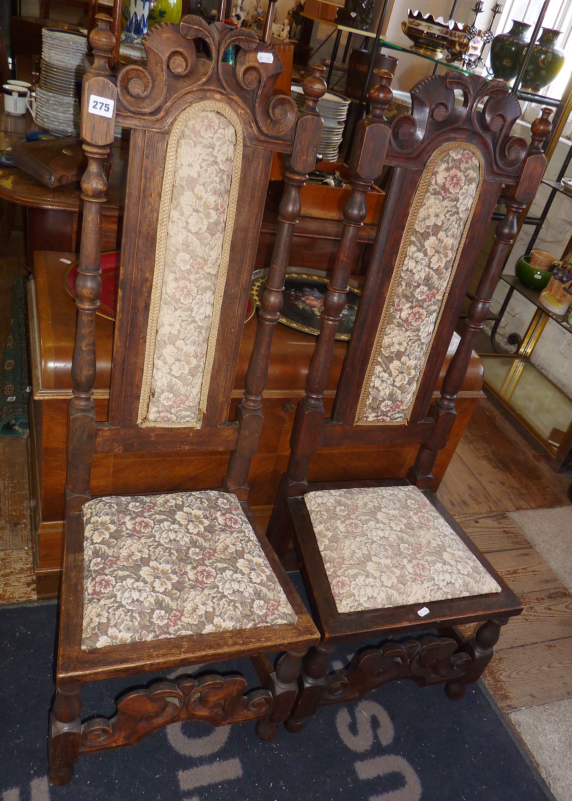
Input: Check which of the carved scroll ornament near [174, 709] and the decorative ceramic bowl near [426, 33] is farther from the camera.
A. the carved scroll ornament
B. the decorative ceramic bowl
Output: B
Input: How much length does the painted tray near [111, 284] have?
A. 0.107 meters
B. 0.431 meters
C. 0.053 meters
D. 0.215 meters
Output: B
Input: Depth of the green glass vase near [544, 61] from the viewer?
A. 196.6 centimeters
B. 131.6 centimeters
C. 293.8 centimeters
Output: C
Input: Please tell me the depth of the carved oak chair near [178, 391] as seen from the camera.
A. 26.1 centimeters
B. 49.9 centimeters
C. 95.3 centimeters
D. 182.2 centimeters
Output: D
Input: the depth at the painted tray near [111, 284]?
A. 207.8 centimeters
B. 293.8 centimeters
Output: A
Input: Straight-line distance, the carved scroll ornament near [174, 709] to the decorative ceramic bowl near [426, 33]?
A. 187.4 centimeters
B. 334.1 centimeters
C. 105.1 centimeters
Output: A
